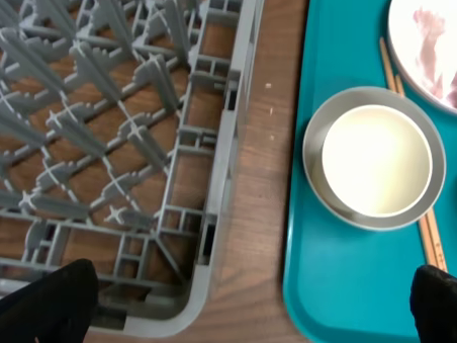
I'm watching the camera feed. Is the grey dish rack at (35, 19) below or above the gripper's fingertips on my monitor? Above.
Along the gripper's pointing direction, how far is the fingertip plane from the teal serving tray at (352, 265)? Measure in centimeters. 15.1 centimeters.
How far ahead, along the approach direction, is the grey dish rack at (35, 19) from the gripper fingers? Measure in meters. 0.256 meters.
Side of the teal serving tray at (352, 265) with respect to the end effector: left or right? Right.
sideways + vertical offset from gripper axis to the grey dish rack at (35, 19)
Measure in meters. Left 0.203 meters, up 0.058 meters.
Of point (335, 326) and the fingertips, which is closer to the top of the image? The fingertips.
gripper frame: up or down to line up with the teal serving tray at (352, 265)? Down.
